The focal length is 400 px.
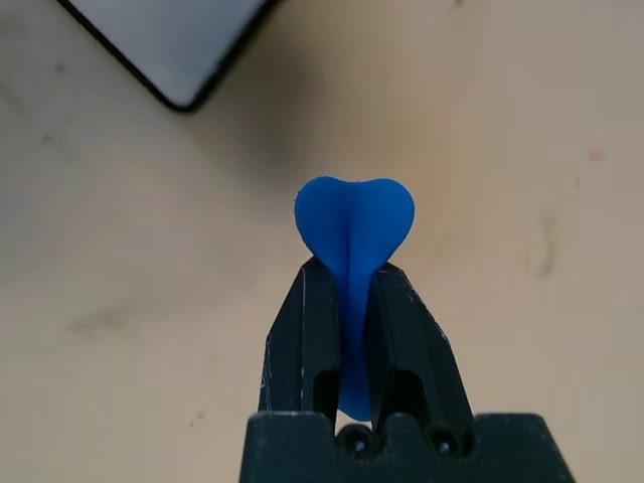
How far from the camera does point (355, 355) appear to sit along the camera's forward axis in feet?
0.367

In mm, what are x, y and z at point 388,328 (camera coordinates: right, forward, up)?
(17, 91, -20)

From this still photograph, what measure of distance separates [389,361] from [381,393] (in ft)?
0.034

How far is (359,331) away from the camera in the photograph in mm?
109

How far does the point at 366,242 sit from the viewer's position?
4.28 inches

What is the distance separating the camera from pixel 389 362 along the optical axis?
8.4 centimetres

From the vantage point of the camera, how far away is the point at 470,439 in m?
0.065

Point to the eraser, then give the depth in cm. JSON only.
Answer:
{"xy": [353, 226], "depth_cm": 10.9}

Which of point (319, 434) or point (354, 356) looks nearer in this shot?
point (319, 434)

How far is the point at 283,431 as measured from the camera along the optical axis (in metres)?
0.061

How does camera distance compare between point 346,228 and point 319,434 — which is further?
point 346,228

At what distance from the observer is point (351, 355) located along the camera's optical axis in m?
0.112

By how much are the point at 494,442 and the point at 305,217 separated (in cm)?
6.8

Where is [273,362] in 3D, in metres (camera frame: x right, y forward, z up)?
(-0.009, 0.081, -0.025)

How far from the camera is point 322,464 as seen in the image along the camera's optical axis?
57mm

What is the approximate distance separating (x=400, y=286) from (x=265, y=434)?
0.056 meters

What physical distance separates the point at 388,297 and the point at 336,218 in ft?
0.084
